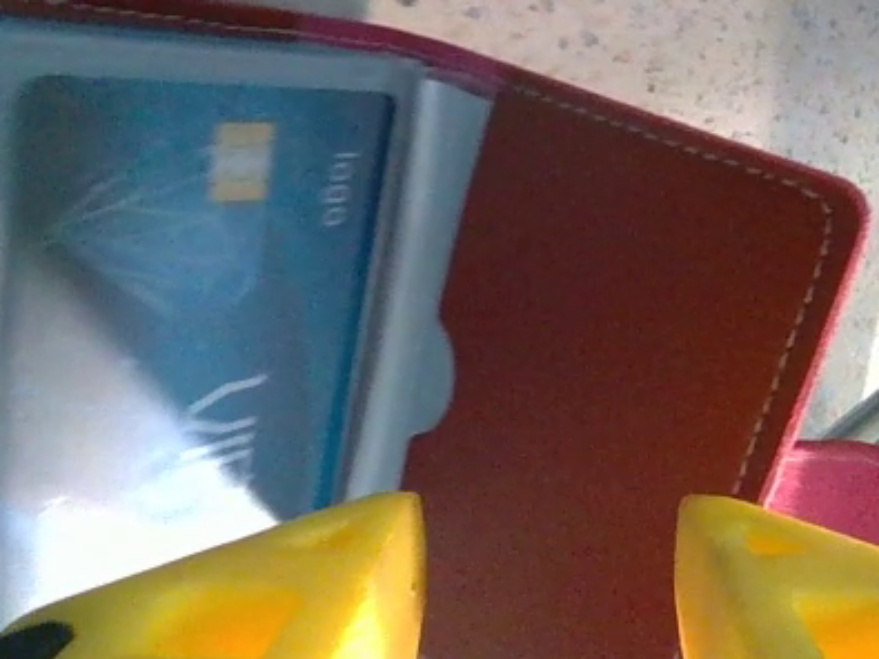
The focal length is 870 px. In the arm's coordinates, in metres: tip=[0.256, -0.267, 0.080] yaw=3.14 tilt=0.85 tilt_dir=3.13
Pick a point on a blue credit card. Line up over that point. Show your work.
Blue credit card: pixel (203, 268)
Going straight down, the gripper lands at: (257, 335)
Offset right in the picture ≈ -0.006 m
Offset up in the picture ≈ 0.014 m
Picture right, in the arm's axes = (cos(yaw), sin(yaw)) = (cos(3.14), sin(3.14)) = (-1.000, 0.002)
Picture up, in the arm's axes = (-sin(yaw), cos(yaw)) = (-0.002, -1.000)
Move = offset right * picture right + offset up * picture up = -0.006 * (-1.000, 0.002) + 0.014 * (-0.002, -1.000) = (0.006, -0.014) m
New position = tip + move = (0.256, -0.267) + (0.006, -0.014) = (0.262, -0.281) m
Distance to move = sqrt(0.006^2 + (-0.014)^2) = 0.015 m
Lined up before moving (within 0.02 m)? 0.015 < 0.02, so yes
